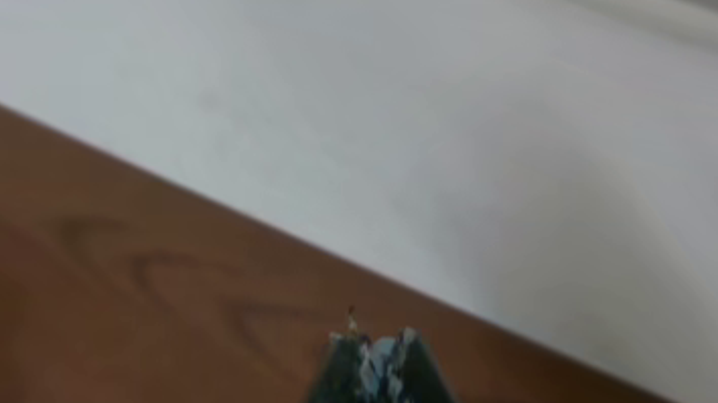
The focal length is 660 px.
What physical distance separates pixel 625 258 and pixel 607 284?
3.8 cm

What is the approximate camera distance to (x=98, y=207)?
69.7 cm

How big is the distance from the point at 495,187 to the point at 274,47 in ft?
0.698

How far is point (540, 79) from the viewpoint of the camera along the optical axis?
0.448 metres

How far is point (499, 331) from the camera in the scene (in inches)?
25.70

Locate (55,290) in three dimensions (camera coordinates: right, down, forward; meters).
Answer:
(-0.286, 0.083, 0.629)

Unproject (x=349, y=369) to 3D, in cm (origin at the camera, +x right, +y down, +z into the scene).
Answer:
(-0.1, 2.2, 8.9)

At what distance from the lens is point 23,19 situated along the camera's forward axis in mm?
649

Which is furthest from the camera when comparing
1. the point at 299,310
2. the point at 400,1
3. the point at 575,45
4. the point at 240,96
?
the point at 299,310

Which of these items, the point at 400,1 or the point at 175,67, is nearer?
the point at 400,1

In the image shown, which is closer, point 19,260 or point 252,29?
point 252,29

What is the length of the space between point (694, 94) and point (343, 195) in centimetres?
31.8

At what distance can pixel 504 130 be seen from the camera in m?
0.490

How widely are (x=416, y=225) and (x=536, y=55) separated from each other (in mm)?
220

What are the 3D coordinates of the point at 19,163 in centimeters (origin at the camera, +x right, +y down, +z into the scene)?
(-37.3, -4.3, 72.4)

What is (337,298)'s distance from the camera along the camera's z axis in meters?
0.657

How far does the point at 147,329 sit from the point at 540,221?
365 millimetres

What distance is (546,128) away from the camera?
18.59 inches

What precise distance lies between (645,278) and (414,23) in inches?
10.97

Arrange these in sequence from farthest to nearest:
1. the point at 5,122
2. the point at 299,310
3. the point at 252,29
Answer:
the point at 5,122 → the point at 299,310 → the point at 252,29

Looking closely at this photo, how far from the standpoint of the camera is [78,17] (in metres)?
0.611

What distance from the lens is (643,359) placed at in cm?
60.1
